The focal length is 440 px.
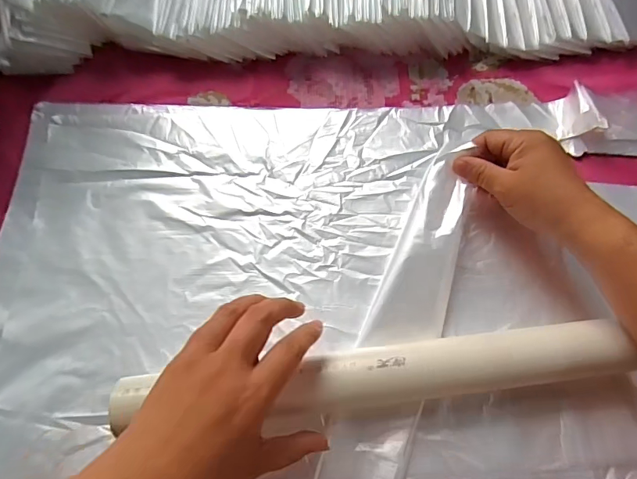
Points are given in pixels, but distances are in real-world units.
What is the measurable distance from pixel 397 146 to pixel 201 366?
24.9cm

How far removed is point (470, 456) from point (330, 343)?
0.13 meters

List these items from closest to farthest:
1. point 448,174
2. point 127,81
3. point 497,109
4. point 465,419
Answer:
point 465,419 → point 448,174 → point 497,109 → point 127,81

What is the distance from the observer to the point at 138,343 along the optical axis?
355 mm

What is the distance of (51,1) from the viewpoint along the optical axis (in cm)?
40.9

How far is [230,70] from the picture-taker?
438 mm

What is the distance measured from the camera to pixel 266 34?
16.27 inches

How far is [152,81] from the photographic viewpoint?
44.0cm

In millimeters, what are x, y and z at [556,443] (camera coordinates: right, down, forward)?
(171, 145, 300)

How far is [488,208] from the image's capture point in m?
0.36

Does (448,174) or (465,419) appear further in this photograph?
(448,174)

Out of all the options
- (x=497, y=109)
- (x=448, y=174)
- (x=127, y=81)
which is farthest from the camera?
(x=127, y=81)

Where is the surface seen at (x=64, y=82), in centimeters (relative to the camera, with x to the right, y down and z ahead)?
(-24.1, -15.1, 44.2)

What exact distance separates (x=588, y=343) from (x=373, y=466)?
0.17 metres

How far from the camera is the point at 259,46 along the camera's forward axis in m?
0.42

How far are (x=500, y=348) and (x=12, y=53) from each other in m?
0.49

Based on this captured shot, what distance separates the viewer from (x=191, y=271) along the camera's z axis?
14.58 inches

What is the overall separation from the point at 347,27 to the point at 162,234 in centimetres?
24.7

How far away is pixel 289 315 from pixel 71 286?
0.643 feet

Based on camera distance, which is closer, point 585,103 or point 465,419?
point 465,419

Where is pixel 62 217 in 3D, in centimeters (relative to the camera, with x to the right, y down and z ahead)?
(-21.2, -1.9, 38.9)

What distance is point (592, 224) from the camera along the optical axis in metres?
0.27

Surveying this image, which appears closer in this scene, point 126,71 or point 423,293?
point 423,293
